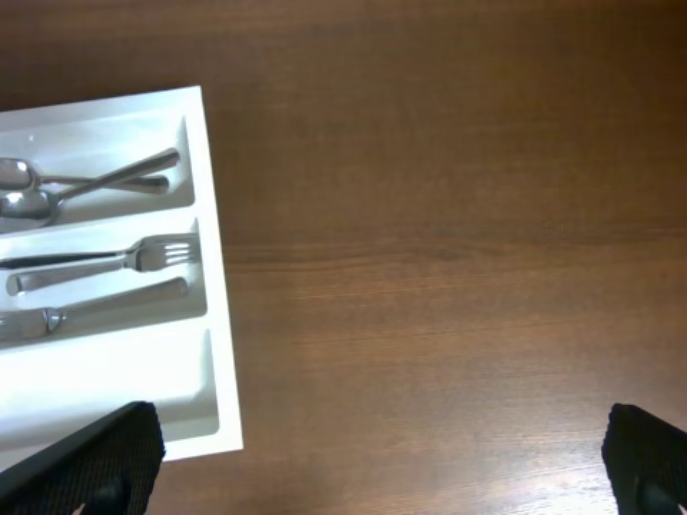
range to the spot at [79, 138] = 469 millimetres
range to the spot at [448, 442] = 445 millimetres
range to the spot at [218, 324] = 418 millimetres
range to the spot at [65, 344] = 424 millimetres
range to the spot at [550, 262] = 467 millimetres
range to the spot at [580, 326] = 456 millimetres
